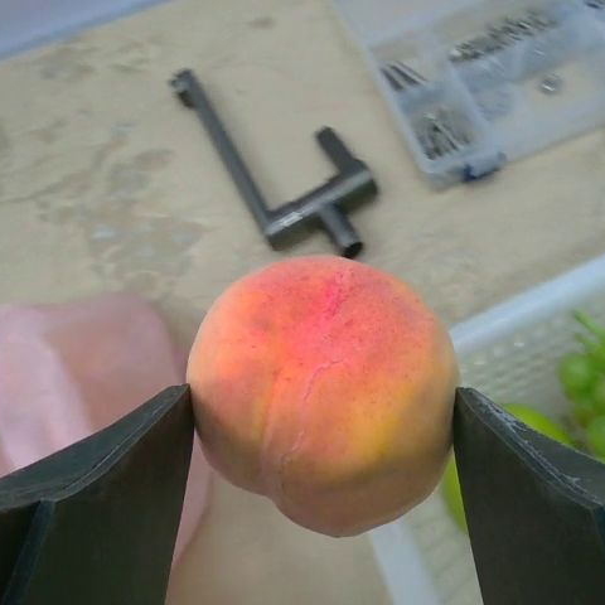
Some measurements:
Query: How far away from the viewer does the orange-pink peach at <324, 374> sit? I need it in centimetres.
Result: 12.8
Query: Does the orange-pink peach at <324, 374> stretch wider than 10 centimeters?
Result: nope
